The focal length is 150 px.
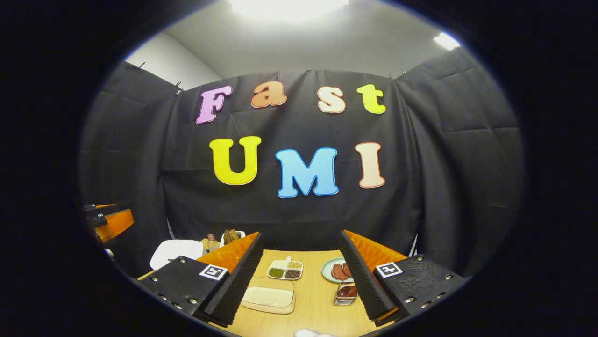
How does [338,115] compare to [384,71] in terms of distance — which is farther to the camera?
[384,71]

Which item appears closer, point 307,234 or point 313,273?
point 313,273

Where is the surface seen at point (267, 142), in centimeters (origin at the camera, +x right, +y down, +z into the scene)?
(-18.4, -19.2, 82.7)

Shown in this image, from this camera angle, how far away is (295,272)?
515 millimetres

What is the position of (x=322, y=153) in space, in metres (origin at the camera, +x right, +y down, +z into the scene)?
(0.122, -0.115, 0.832)

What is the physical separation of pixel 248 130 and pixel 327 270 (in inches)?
36.55

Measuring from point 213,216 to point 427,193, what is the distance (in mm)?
1330

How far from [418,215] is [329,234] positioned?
0.596 m

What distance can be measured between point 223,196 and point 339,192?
68.4 cm

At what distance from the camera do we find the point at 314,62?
57.80 inches

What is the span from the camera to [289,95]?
2.777 feet

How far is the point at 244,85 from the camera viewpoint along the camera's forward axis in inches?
33.07

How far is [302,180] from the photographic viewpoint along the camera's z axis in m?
0.824

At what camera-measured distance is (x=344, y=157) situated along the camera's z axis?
0.832 m

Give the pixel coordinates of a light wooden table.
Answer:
(312, 304)

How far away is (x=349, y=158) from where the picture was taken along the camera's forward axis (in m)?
0.832

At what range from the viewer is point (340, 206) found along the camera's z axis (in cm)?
81.7

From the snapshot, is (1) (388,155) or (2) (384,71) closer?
(1) (388,155)
